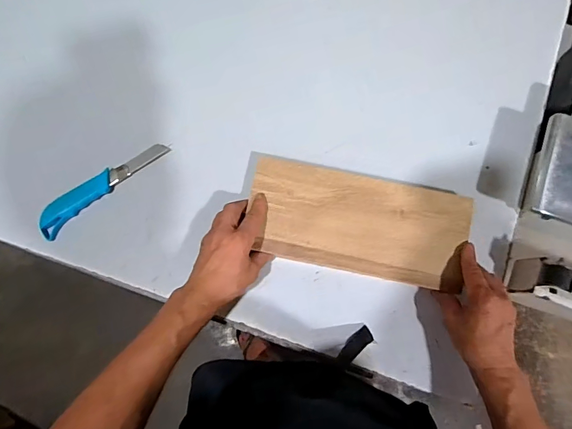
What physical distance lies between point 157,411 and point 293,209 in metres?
1.038

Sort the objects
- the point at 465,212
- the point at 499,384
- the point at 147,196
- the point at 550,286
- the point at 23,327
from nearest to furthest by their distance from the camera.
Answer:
the point at 499,384
the point at 550,286
the point at 465,212
the point at 147,196
the point at 23,327

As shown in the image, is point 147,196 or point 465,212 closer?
point 465,212

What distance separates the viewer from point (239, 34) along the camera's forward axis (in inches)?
26.94

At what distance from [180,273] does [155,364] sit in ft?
0.560

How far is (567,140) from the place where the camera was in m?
0.500

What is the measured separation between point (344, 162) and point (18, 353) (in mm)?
1578

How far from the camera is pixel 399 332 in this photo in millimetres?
563

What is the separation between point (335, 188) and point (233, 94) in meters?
0.255

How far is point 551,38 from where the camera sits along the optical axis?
0.629 m

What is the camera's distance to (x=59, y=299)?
1.665 m

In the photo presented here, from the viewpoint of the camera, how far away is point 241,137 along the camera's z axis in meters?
0.675

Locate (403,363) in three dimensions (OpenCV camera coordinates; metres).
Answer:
(0.159, 0.202, 0.555)

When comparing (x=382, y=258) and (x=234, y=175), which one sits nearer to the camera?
(x=382, y=258)

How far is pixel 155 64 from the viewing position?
64.6 centimetres

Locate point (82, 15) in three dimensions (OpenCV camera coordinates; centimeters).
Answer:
(-32.2, -31.4, 64.7)

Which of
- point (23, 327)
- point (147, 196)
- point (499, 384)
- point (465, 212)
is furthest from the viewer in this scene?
point (23, 327)

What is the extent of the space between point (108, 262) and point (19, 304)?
127.4 centimetres

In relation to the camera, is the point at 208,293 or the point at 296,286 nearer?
the point at 208,293

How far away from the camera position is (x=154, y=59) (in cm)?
64.6

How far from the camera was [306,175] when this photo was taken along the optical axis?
1.863 feet

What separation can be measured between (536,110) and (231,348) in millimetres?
1197

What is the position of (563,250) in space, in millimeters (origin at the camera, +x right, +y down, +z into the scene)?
(469, 61, 693)
